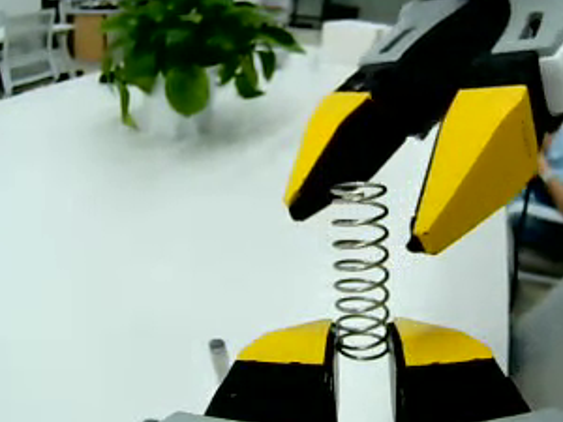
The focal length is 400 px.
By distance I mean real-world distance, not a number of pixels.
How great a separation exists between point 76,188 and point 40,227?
0.352 feet

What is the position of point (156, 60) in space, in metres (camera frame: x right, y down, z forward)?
(-0.213, -0.234, 0.599)

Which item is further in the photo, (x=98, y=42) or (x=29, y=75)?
(x=98, y=42)

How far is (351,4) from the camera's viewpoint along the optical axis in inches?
202.53

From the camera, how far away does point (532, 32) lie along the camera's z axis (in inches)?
4.28

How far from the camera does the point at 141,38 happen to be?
0.59 meters

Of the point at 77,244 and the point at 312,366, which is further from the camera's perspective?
the point at 77,244

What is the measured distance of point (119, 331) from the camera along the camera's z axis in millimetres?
331

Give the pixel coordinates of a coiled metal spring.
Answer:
(361, 263)

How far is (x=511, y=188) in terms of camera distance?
0.10 m

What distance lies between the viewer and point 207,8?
0.57 m

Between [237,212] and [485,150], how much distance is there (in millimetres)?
435

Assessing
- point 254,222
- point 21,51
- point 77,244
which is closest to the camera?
point 77,244

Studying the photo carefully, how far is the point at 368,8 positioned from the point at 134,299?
5.76m

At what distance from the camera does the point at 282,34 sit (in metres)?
0.62

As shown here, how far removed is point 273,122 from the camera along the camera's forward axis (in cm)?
81.2

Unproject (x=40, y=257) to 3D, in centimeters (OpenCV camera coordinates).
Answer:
(-28.1, 6.6, 40.0)

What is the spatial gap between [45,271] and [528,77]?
0.46m
